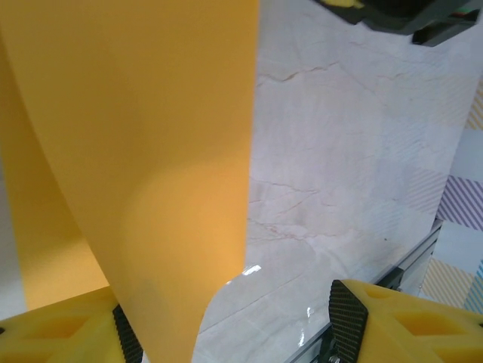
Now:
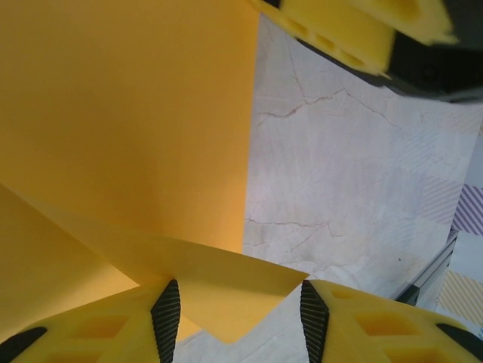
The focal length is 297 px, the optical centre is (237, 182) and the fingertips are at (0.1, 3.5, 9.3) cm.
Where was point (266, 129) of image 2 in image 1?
[265, 91]
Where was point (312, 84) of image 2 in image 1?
[310, 53]
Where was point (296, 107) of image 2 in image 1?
[293, 73]
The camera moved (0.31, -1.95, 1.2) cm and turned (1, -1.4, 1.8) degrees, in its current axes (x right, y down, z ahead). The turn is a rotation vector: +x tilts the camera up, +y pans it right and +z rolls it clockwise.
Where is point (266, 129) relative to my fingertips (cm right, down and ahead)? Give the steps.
Same point in image 1: (265, 91)
Lens distortion: small
Without the rotation = (265, 91) rotated by (-1, 1.4, -1.8) degrees = (269, 95)
Disparity in y = 95 − 129 = -34 px
Pixels from centre = 95 − 182 = -87 px
Depth = (focal length × move down − pixels from centre × move ahead) ÷ disparity = (297 × (-1.95) − (-87) × 1.2) ÷ (-34) = (-579.15 − (-104.4)) ÷ (-34) = -474.75 ÷ (-34) = 14.0 cm
Right of the camera = (x − centre x) × depth ÷ focal length = (266 − 237) × 14.0 ÷ 297 = 1.4 cm
Down from the camera = (y − centre y) × depth ÷ focal length = (129 − 182) × 14.0 ÷ 297 = -2.5 cm
From the fingertips = (right, down, depth) − fingertips = (1.4, -2.5, 14.0) − (0.1, 3.5, 9.3) = (1.3, -6.0, 4.7) cm
If I closed now, would that point be between the fingertips? no
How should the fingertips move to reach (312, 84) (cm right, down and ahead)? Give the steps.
Same point in image 1: (310, 53)
Lens distortion: small
Without the rotation = (310, 53) rotated by (-1, 1.4, -1.8) degrees = (313, 56)
Disparity in y = 56 − 84 = -28 px
Pixels from centre = 56 − 182 = -126 px
Depth = (focal length × move down − pixels from centre × move ahead) ÷ disparity = (297 × (-1.95) − (-126) × 1.2) ÷ (-28) = (-579.15 − (-151.2)) ÷ (-28) = -427.95 ÷ (-28) = 15.3 cm
Right of the camera = (x − centre x) × depth ÷ focal length = (312 − 237) × 15.3 ÷ 297 = 3.9 cm
Down from the camera = (y − centre y) × depth ÷ focal length = (84 − 182) × 15.3 ÷ 297 = -5.0 cm
From the fingertips = (right, down, depth) − fingertips = (3.9, -5.0, 15.3) − (0.1, 3.5, 9.3) = (3.8, -8.5, 6.0) cm
If I closed now, would that point be between the fingertips? no
